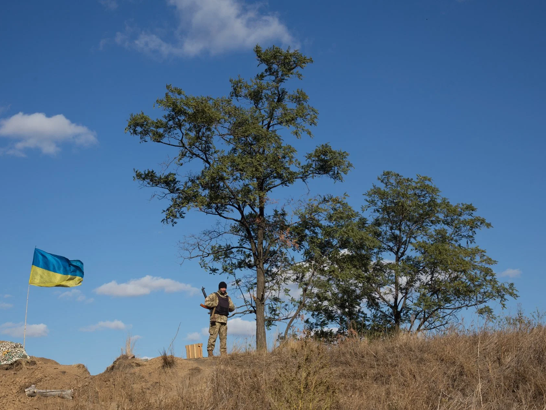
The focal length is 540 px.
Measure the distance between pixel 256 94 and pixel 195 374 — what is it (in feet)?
45.2

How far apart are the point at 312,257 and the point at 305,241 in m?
0.76

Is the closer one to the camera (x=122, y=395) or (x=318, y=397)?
(x=318, y=397)

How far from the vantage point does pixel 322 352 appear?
349 inches

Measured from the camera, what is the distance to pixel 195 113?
21.2m

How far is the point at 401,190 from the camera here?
2975 cm

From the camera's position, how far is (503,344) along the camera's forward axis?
502 inches

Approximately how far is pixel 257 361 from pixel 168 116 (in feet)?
37.8

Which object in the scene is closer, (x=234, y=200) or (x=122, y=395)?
(x=122, y=395)

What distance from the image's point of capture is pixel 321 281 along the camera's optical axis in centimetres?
2256

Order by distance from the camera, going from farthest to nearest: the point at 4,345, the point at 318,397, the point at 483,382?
the point at 4,345 → the point at 483,382 → the point at 318,397

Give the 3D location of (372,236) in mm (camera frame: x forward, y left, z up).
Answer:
(24255, -4413, -1413)

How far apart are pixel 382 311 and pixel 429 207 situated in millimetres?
6224

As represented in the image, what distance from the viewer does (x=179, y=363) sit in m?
15.0

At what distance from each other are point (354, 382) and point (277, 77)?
51.6 ft

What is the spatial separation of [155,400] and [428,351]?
6.89 meters

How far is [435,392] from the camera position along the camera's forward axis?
1077 centimetres

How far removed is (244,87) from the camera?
942 inches

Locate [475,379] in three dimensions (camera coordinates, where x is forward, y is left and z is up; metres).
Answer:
(11.30, -4.18, -3.59)

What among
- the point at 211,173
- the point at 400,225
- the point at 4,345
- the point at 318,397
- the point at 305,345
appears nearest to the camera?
the point at 318,397

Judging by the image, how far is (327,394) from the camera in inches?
312

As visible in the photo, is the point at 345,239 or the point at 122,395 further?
the point at 345,239

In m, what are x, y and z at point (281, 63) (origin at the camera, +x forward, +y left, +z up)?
(24.24, -0.39, 6.33)
